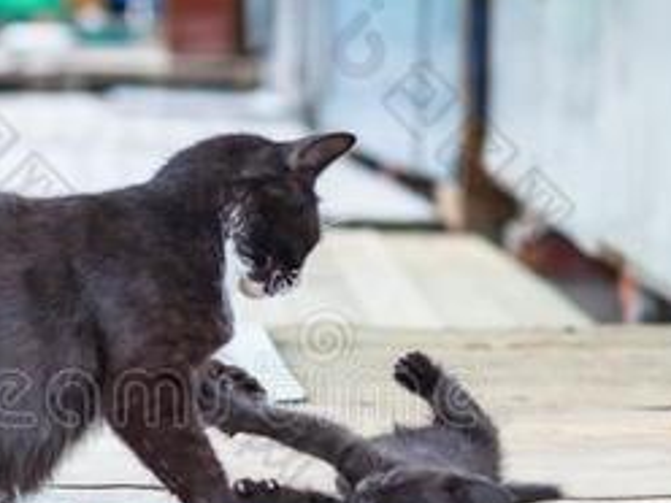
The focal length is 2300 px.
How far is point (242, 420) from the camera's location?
2.91 meters

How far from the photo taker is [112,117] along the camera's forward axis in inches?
401

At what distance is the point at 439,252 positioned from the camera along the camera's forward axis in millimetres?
6973

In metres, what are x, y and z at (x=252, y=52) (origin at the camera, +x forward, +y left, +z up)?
(15.39, 0.55, 1.32)

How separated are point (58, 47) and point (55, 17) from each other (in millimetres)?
6003

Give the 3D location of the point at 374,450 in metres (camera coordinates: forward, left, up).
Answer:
(2.89, -0.05, -0.25)

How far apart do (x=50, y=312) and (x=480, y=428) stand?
717mm

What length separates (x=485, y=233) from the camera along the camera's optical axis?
25.6ft

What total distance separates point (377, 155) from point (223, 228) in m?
6.85

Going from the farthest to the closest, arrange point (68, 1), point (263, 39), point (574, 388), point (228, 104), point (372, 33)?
point (68, 1), point (263, 39), point (228, 104), point (372, 33), point (574, 388)

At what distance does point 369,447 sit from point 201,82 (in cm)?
1064

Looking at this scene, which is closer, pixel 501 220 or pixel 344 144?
pixel 344 144

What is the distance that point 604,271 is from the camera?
731 cm

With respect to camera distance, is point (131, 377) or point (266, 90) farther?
point (266, 90)

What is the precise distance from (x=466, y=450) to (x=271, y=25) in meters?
11.6

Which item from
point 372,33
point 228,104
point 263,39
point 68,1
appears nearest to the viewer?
point 372,33

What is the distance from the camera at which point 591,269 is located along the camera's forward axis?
733cm

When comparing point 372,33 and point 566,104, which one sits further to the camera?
point 372,33

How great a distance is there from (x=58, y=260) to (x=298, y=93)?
9285mm

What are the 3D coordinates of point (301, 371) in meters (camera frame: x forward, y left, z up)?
(4.03, 0.06, -0.21)

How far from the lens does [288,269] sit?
9.72ft

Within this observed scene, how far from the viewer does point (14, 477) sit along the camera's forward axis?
8.91 feet

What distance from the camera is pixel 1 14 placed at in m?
21.0
